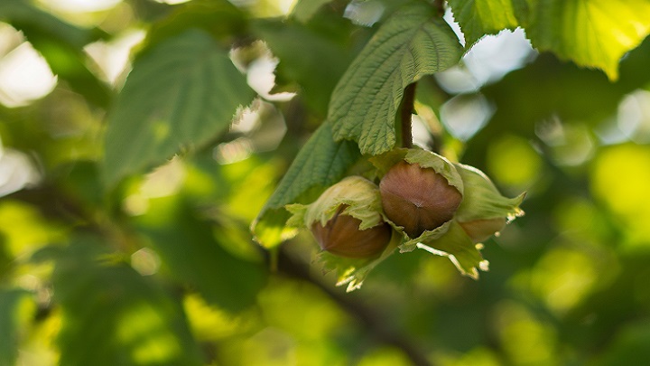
[INFO] length estimate for the hazelnut cluster at [406, 208]: 5.2 cm
[INFO] the hazelnut at [417, 198] z-depth: 24.0 cm
[INFO] the hazelnut at [417, 198] grip opening: 1.7 cm
[INFO] distance from the hazelnut at [417, 198] to the leafy husk around nut at [354, 223]: 1.6 cm
